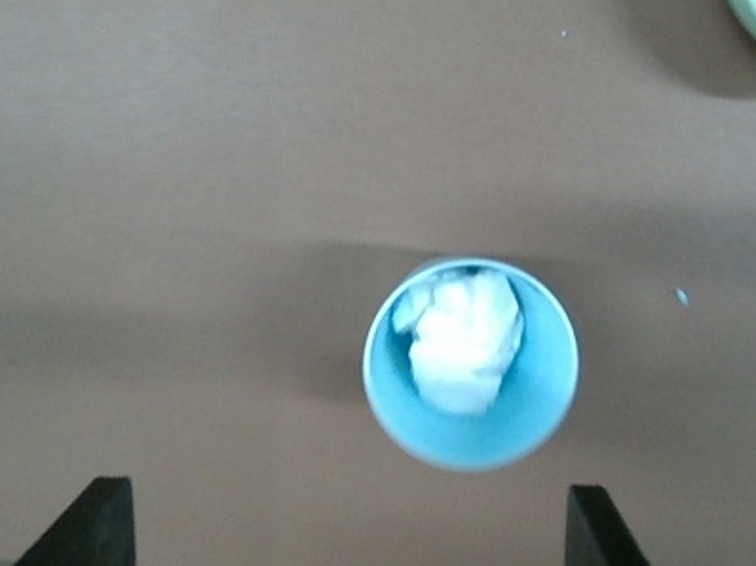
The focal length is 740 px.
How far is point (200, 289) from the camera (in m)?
0.34
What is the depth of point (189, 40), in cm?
32.8
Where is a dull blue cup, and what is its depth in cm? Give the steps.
Pixel: (536, 394)
Opposite edges: (363, 364), (578, 364)
Span in the image = 578 − 363 = 215 px
Actual span ≈ 8.5 cm
Depth = focal length × actual span / span in the image = 740 × 8.5 / 215 = 29.3 cm
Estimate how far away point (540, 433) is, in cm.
27.8
